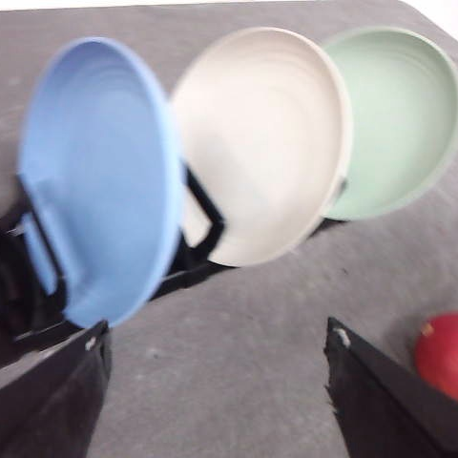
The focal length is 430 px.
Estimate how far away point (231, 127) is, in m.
0.415
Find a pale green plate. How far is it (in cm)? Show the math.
Location: (405, 86)
Opposite edges: (395, 28), (398, 207)
Apparent size = √((398 − 395)² + (207 − 28)²) = 179 px
Physical size ≈ 18.5 cm
Depth = focal length × physical size / apparent size = 430 × 18.5 / 179 = 44.4 cm
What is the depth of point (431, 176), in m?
0.421
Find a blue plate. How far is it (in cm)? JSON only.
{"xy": [99, 166], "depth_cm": 34.2}
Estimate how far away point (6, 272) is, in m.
0.359
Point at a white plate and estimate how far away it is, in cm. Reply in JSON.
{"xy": [262, 112], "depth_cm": 39.5}
